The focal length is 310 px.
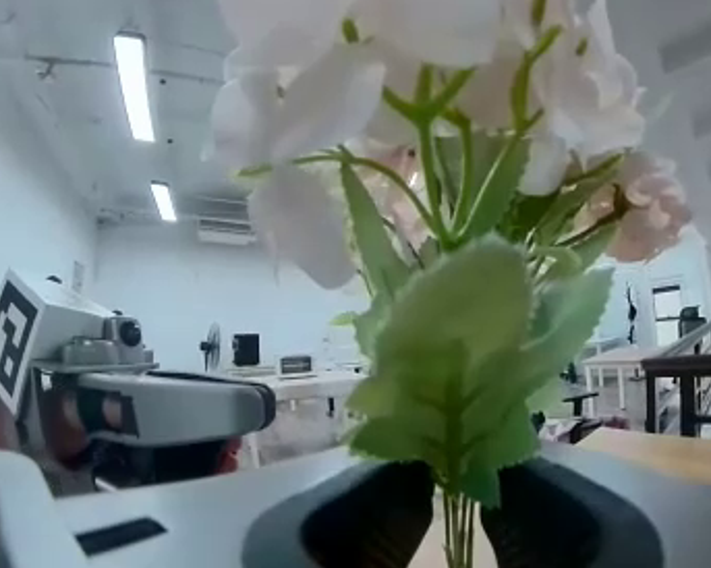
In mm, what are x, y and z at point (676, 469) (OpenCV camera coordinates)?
(786, 512, 456)

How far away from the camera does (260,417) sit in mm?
162

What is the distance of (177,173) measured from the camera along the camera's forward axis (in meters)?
4.279

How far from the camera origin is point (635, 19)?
143.1 cm

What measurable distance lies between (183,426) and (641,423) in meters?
3.586

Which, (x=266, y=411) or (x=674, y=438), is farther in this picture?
(x=674, y=438)

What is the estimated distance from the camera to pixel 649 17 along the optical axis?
1350 millimetres

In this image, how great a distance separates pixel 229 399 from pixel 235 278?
5.964 metres

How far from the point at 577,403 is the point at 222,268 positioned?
5649 mm

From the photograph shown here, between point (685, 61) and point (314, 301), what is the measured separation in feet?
20.948

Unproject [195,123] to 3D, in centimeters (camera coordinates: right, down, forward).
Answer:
(-183.5, -170.7, 328.4)

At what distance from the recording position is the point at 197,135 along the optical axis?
3.517 metres

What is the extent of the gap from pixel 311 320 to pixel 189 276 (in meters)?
2.266

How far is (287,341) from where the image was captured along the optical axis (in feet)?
19.042

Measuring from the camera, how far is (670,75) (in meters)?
1.721

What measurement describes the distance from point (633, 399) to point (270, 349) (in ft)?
18.748

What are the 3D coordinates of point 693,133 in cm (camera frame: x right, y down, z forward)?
(432.3, -214.2, 232.9)

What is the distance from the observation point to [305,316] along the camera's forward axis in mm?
5959

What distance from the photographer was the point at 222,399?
0.154 meters
